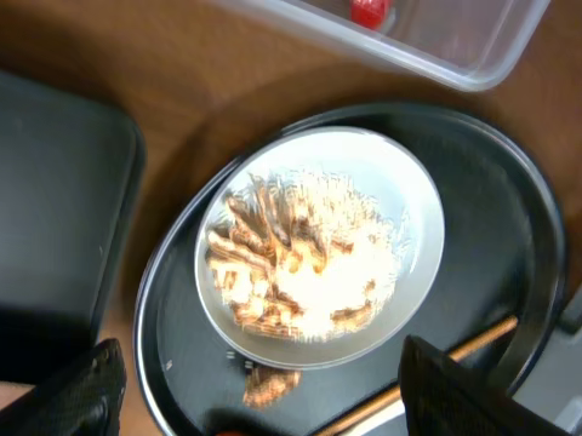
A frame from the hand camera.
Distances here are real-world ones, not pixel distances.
**Question:** Can you estimate how far the spot at pixel (547, 236) is from the spot at pixel (332, 41)? Answer in a sentence.
**Answer:** distance from the spot at pixel (332, 41) to the spot at pixel (547, 236) is roughly 0.246 metres

**Question:** Estimate the distance from the camera to the spot at pixel (197, 258). Answer in a sentence.
**Answer:** The camera is separated from the spot at pixel (197, 258) by 0.262 metres.

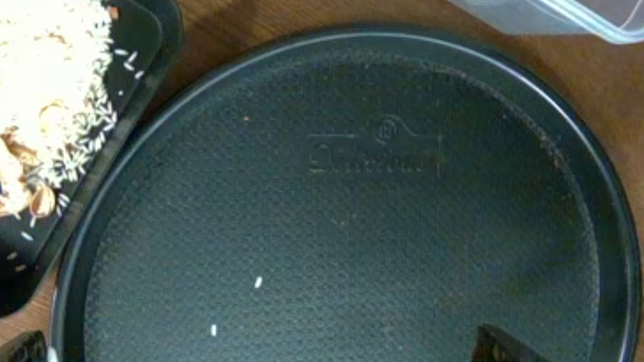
**Question:** Can you estimate how far the spot at pixel (352, 60) is from the spot at pixel (200, 101)? Answer in a sentence.
**Answer:** distance from the spot at pixel (200, 101) to the spot at pixel (352, 60) is roughly 0.090 metres

**Question:** Estimate the distance from the camera to the spot at pixel (200, 101). Answer in a sentence.
**Answer:** The camera is separated from the spot at pixel (200, 101) by 0.307 metres.

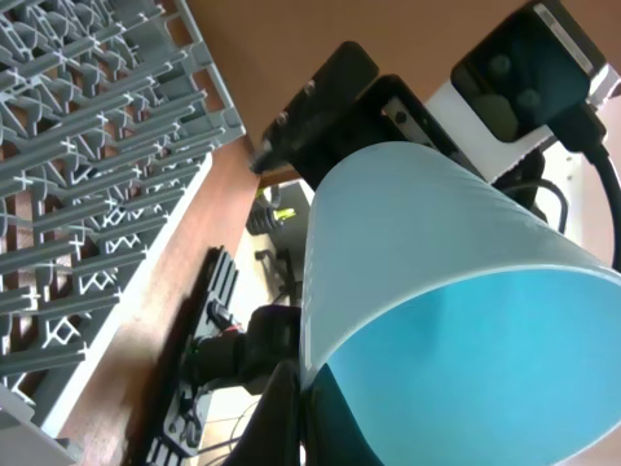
**Question:** Can you estimate how far the spot at pixel (133, 260) is from the spot at pixel (393, 329)? Answer in a sentence.
**Answer:** distance from the spot at pixel (393, 329) to the spot at pixel (133, 260) is roughly 0.360 metres

**Question:** Estimate the distance from the camera to the spot at pixel (193, 396). Answer in a sentence.
**Answer:** The camera is separated from the spot at pixel (193, 396) by 0.485 metres.

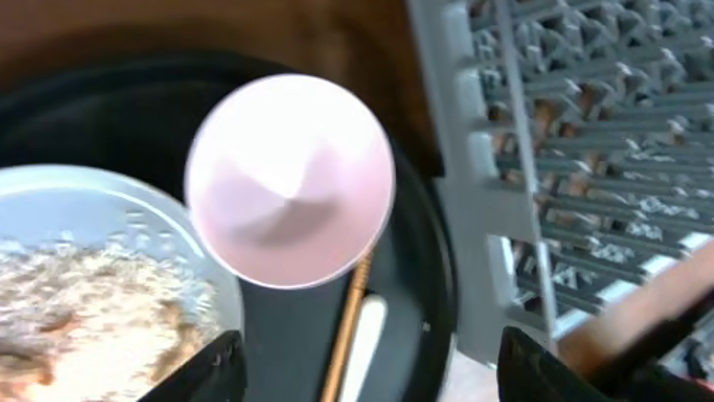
**Question:** Can you estimate how far the spot at pixel (269, 9) is from the spot at pixel (368, 197)? Answer in a sentence.
**Answer:** distance from the spot at pixel (368, 197) to the spot at pixel (269, 9) is roughly 0.135 metres

**Question:** Estimate the distance from the camera to the spot at pixel (9, 344). Answer in a sentence.
**Answer:** The camera is separated from the spot at pixel (9, 344) by 0.232 metres.

